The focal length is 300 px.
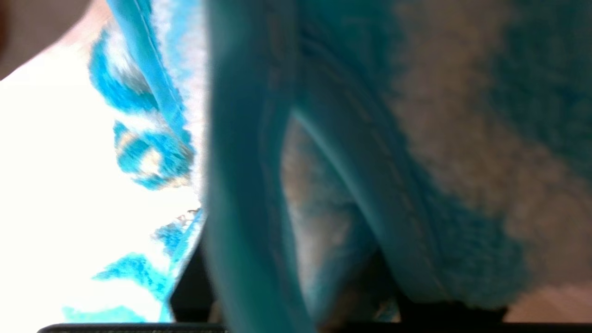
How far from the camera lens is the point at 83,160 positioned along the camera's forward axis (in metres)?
0.150

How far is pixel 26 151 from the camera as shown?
0.152 m

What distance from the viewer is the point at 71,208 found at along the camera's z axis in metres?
0.153

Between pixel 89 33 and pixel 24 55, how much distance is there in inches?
1.37

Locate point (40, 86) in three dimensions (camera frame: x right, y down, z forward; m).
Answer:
(-0.127, -0.040, 0.147)

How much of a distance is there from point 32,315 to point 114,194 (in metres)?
0.084

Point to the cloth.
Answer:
(370,138)

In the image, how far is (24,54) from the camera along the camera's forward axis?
0.145 metres

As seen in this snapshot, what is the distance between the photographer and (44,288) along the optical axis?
0.159 meters

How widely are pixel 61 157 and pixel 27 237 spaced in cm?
4.8

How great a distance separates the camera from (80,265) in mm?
157

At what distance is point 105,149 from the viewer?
0.148 m

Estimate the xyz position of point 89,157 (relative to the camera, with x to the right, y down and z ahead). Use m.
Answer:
(-0.104, -0.005, 0.149)

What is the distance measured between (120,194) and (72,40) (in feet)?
0.257

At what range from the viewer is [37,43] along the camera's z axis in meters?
0.144
